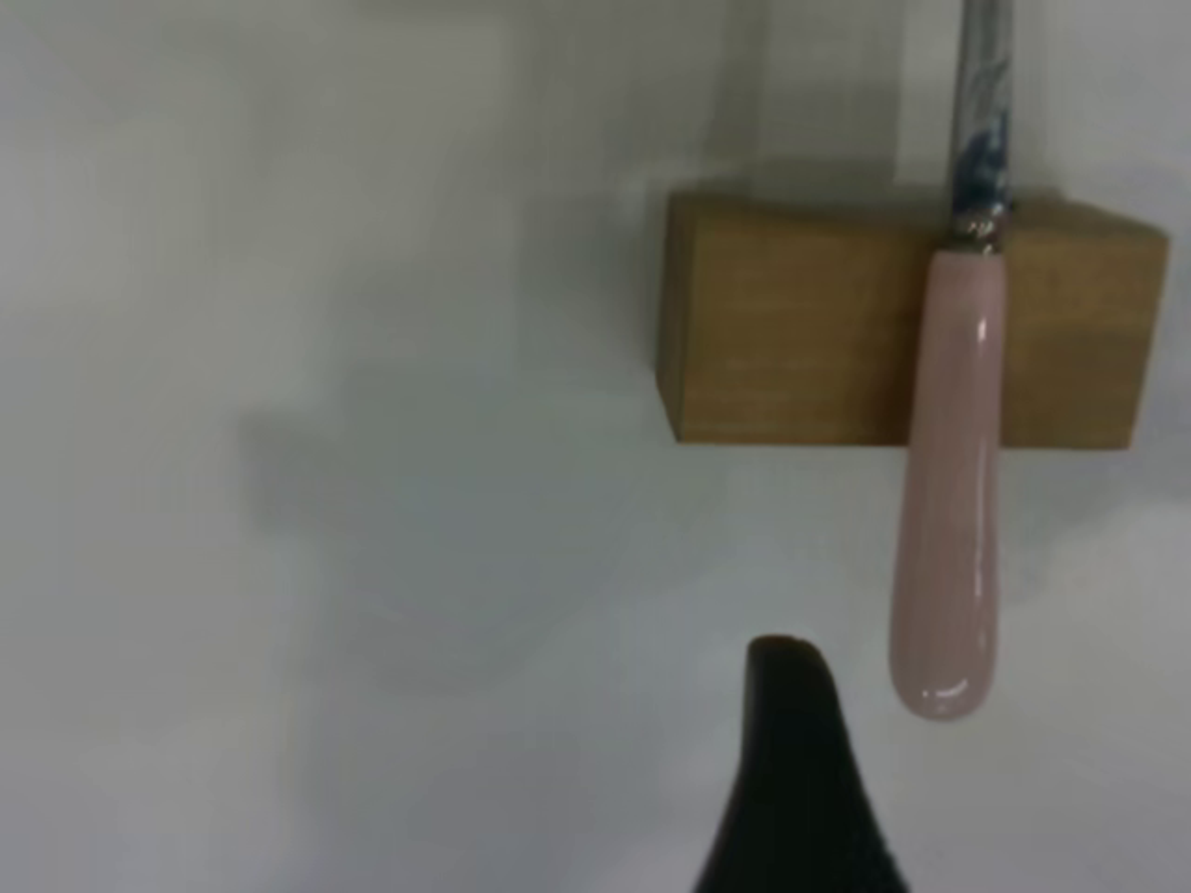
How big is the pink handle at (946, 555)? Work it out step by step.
True size ≈ 5.8 cm
Opposite edges: (942, 719), (954, 254)
Apparent size = sqrt((954 - 942)^2 + (719 - 254)^2) = 465 px
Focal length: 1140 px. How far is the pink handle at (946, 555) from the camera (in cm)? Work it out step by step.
Distance from the camera = focal length * true size / apparent size = 1140 * 5.8 / 465 = 14.2 cm
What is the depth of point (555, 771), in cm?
19.4
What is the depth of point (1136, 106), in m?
0.166
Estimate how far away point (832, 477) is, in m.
0.180
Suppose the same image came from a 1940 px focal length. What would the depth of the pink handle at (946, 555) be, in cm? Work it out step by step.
Distance from the camera = focal length * true size / apparent size = 1940 * 5.8 / 465 = 24.2 cm
